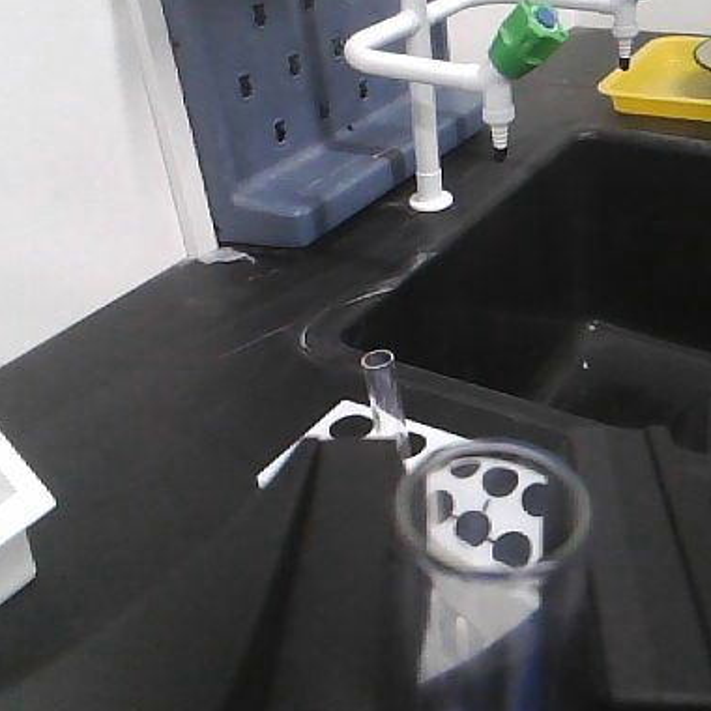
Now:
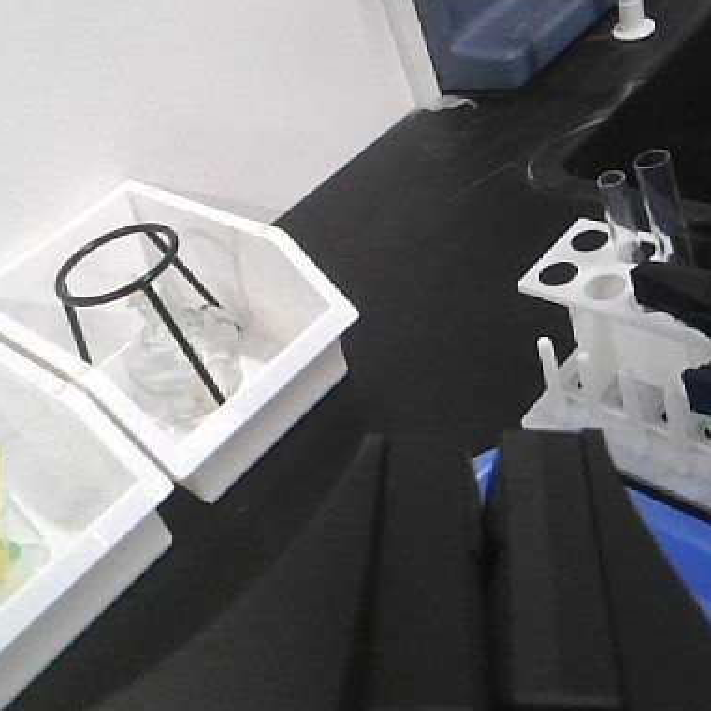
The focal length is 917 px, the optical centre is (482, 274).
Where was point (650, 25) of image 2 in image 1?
[447, 198]
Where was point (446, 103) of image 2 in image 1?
[221, 256]
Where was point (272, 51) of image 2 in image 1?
[12, 179]
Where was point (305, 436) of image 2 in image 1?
out of view
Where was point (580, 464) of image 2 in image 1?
on the gripper
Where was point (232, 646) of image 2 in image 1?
on the gripper
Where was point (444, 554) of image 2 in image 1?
on the gripper
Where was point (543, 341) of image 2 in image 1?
hidden
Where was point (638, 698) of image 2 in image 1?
on the gripper
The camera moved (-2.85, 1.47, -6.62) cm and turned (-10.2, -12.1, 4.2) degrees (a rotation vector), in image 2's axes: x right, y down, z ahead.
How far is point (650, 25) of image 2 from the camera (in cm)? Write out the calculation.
Same point in image 1: (447, 198)
Lens distortion: small
Corrected for the turn = (447, 198) rotated by (10.2, 12.1, -4.2) degrees = (633, 22)
Parallax in x = 633 - 650 = -17 px
Pixels from centre = 633 - 482 = 151 px
Depth = (focal length * move right - pixels from centre * move ahead) / parallax = (917 * (-2.85) - 151 * (-6.62)) / (-17) = (-2613.45 - (-999.62)) / (-17) = -1613.83 / (-17) = 94.9 cm
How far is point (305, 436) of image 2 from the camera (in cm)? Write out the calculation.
Same point in image 1: out of view, so can't triangulate
Estimated depth ≈ 61.8 cm
